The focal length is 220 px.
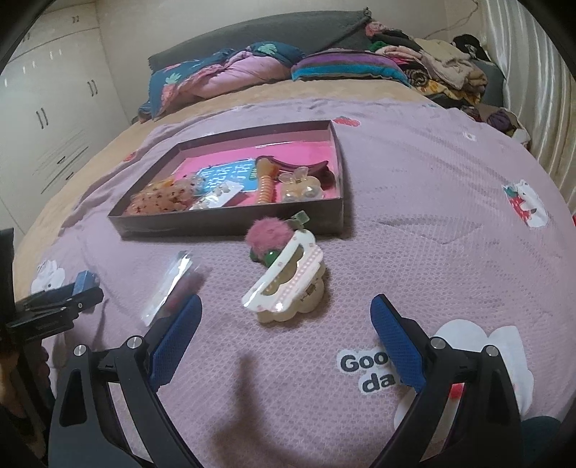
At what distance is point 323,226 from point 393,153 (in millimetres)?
187

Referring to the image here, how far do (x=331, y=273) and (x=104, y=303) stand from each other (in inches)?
9.81

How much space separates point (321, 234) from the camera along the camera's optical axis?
0.662ft

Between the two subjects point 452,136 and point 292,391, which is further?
point 452,136

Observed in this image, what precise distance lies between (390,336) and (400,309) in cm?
6.4

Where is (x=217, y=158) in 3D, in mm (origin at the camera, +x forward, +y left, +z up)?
(365, 121, 139)

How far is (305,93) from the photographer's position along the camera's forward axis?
682 millimetres

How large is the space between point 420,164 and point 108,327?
0.426m

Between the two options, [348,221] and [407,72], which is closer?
[348,221]

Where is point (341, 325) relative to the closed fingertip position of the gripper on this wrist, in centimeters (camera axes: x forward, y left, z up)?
(1.3, -3.8, -2.6)

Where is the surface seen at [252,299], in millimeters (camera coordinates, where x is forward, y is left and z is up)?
(147, 23, -43)

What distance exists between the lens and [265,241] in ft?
0.575

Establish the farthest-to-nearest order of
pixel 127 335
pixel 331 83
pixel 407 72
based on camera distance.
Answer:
pixel 407 72
pixel 331 83
pixel 127 335

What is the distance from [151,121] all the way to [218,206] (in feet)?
4.538

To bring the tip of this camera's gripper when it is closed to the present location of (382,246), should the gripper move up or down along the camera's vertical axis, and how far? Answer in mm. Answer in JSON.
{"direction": "up", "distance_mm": 28}

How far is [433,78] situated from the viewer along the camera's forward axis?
98.1 cm

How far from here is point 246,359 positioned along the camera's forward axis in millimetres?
137

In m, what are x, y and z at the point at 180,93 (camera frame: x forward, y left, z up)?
(0.996, 0.624, 0.849)

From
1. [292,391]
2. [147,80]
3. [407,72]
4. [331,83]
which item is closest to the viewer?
[292,391]

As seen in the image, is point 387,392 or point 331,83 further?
point 331,83

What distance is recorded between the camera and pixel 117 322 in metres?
0.163

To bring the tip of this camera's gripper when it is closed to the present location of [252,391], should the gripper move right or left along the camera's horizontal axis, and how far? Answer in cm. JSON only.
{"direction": "left", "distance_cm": 2.3}

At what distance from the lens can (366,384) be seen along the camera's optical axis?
11.1 cm

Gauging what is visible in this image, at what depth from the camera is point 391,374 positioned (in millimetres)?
111

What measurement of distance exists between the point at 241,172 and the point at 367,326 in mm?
256

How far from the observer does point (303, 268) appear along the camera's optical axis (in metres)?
0.156

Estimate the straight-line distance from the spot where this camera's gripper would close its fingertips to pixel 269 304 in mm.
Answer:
20
